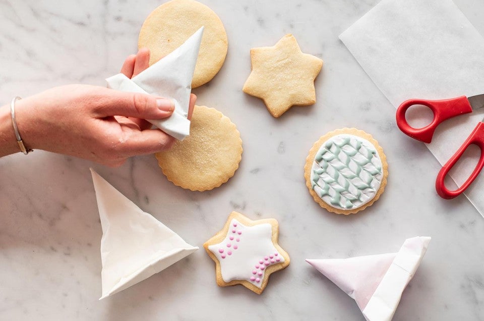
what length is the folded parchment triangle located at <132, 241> 11.0 cm
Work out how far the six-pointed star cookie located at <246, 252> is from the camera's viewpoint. 59.5 cm
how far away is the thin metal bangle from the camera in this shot 54.9 cm
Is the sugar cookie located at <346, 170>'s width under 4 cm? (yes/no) No
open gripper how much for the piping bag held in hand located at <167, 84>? 9.1 cm
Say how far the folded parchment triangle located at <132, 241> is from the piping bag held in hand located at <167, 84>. 15.1 cm
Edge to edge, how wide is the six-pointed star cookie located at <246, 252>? 7.5 cm
